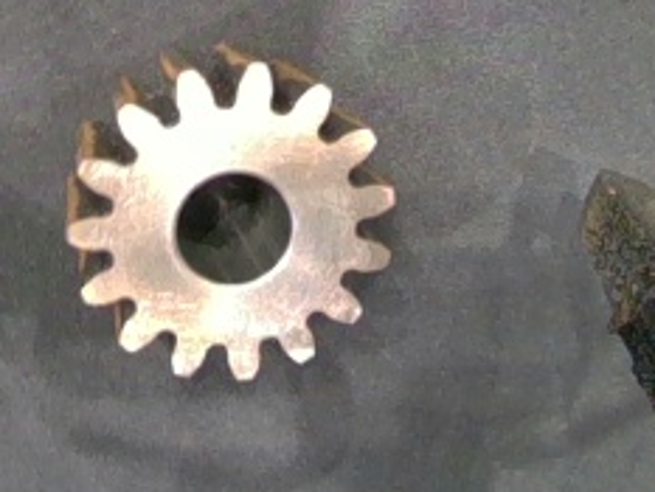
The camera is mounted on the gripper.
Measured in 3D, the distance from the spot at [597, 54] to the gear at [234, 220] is 6.3 cm.
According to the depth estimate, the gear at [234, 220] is 12.5 cm from the camera.
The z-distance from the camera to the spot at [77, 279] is 13.8 cm.
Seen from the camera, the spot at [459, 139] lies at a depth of 14.7 cm.
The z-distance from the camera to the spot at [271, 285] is 12.0 cm.
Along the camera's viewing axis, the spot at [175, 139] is 10.9 cm out.
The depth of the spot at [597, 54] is 14.8 cm.
